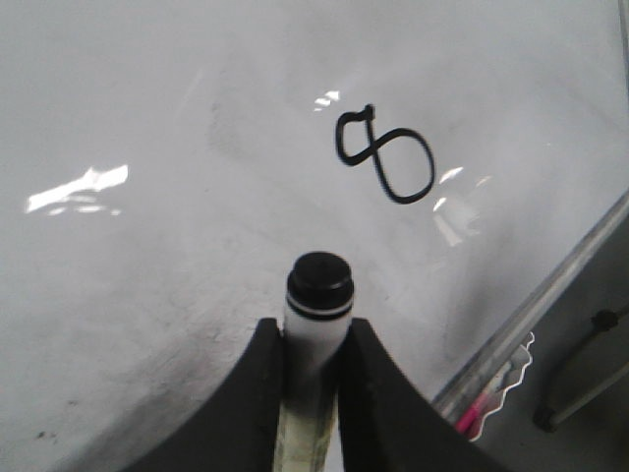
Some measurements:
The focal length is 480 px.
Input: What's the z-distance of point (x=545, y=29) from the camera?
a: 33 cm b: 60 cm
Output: a
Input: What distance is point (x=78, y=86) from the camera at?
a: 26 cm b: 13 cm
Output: b
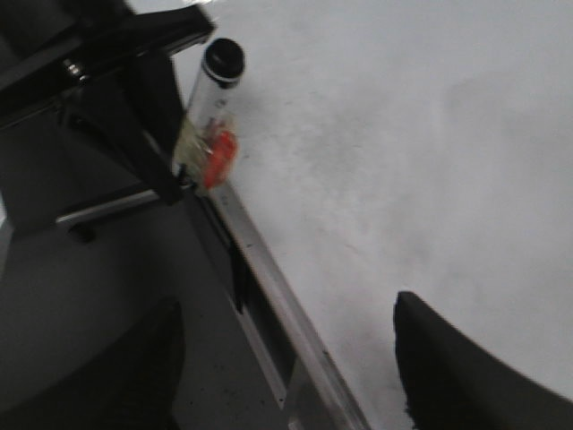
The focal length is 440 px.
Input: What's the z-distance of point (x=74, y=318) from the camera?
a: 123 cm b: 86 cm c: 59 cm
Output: a
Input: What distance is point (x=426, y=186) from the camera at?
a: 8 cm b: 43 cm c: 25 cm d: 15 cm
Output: c
